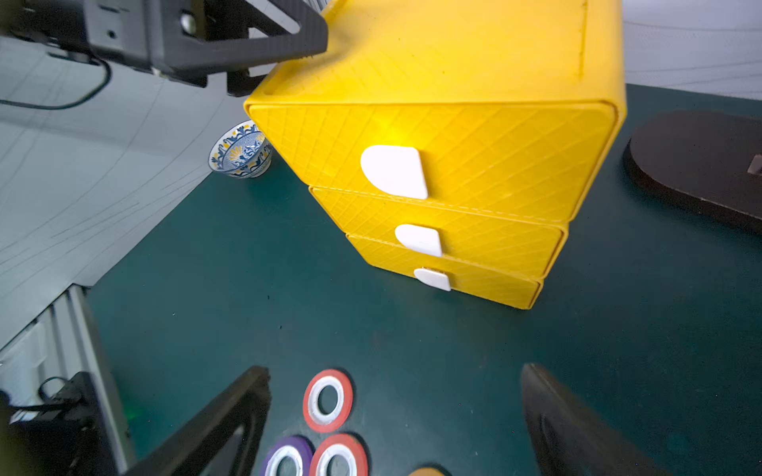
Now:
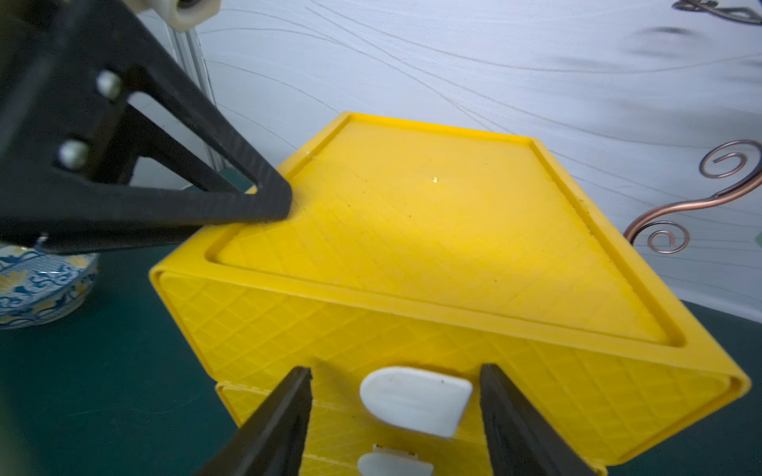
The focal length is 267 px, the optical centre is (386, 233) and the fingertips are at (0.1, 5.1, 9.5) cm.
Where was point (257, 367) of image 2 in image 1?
[318, 170]
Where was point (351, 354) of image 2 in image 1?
[355, 148]
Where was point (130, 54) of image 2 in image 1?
out of view
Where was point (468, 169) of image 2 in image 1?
out of view
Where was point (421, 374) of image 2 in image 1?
[386, 147]
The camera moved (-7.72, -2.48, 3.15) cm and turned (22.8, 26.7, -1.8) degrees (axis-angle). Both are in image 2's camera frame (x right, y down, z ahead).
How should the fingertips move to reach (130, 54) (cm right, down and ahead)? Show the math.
In image 1: out of view, so can't triangulate
Depth ~ 7.7 cm
Right of the camera ~ -7.4 cm
Down from the camera ~ -4.8 cm
Offset = (right, down, depth) - fingertips = (-7.4, -4.8, 7.7) - (0.1, 5.1, 9.5) = (-7.5, -9.9, -1.8) cm
Is that point where the fingertips would close? no
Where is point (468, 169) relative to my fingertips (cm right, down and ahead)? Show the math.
In image 1: out of view, so can't triangulate
Depth ~ 18.1 cm
Right of the camera ~ 5.5 cm
Down from the camera ~ -4.0 cm
Offset = (right, down, depth) - fingertips = (5.5, -4.0, 18.1) - (0.1, 5.1, 9.5) = (5.4, -9.1, 8.6) cm
Is that point where the fingertips would close? no
